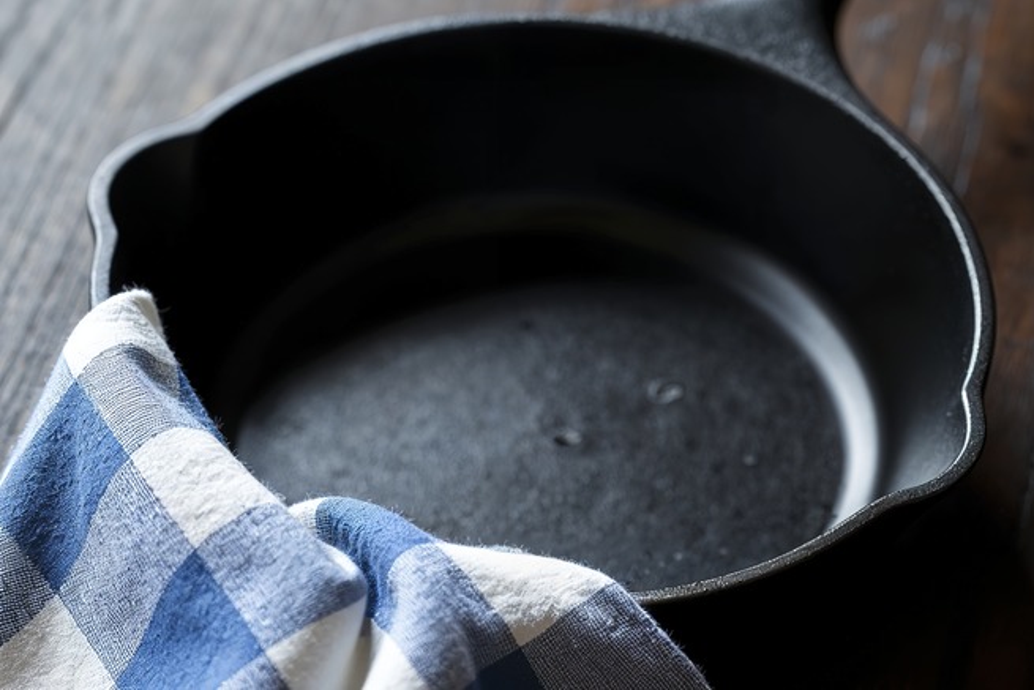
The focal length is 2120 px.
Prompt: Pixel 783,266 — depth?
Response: ~55.6 cm.

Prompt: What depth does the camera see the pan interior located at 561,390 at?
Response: ~51.9 cm.

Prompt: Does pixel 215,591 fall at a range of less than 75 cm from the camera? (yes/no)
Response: Yes.

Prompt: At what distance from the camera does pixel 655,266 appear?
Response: ~55.7 cm.

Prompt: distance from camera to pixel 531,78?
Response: ~54.8 cm.

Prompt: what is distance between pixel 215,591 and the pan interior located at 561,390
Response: ~14.6 cm.

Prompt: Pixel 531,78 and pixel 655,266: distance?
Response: ~5.9 cm.

